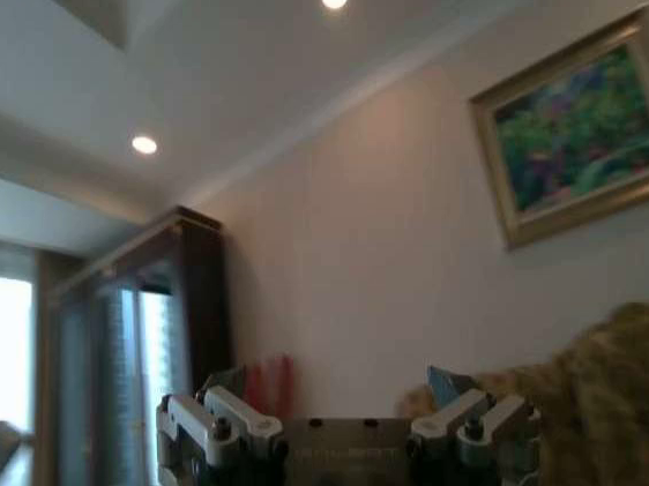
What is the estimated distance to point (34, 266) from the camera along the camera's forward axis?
9.944 ft

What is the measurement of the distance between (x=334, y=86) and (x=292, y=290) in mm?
1040

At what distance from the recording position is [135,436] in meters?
2.35

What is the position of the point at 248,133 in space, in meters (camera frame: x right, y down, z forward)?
(-0.549, -0.594, 2.715)

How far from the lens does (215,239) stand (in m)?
2.70

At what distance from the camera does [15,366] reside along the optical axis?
2.76m

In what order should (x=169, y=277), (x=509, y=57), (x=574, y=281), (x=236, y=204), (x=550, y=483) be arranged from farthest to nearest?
(x=236, y=204), (x=169, y=277), (x=509, y=57), (x=574, y=281), (x=550, y=483)

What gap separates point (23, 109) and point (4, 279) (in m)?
1.30

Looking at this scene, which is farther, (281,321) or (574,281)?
(281,321)

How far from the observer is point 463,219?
200.6 centimetres

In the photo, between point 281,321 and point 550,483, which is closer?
point 550,483

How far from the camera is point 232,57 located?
2170mm

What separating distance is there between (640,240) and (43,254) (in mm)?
4036

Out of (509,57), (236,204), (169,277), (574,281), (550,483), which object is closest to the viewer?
(550,483)

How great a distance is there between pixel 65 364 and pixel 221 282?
4.646 feet

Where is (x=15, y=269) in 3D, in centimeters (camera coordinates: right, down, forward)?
(-247.2, 15.9, 290.9)

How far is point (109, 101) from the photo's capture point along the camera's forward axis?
7.265ft

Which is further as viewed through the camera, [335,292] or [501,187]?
[335,292]

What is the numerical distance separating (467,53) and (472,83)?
14.6 cm

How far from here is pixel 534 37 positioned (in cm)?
197.9

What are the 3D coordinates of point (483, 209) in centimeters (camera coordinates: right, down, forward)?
(82.2, -13.0, 196.7)

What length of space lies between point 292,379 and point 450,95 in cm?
156.9

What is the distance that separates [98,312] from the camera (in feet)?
8.96
